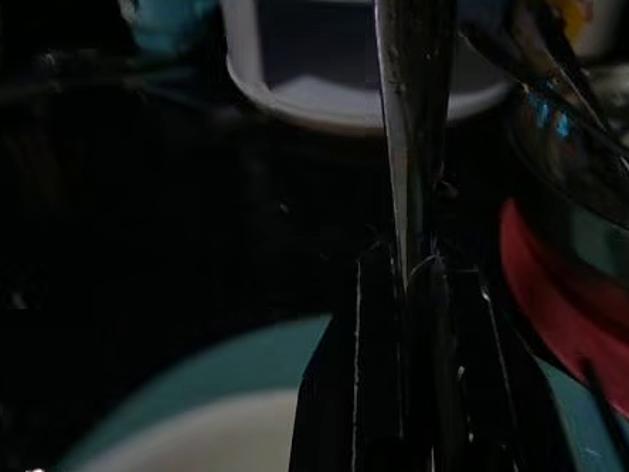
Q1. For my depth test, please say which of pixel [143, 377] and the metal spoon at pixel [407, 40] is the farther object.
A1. pixel [143, 377]

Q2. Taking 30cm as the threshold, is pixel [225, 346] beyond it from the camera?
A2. no

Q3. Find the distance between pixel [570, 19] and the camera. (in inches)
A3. 15.3in

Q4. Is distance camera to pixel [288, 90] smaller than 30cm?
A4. no

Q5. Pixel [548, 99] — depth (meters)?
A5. 0.245m

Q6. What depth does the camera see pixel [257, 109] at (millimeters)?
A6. 405mm

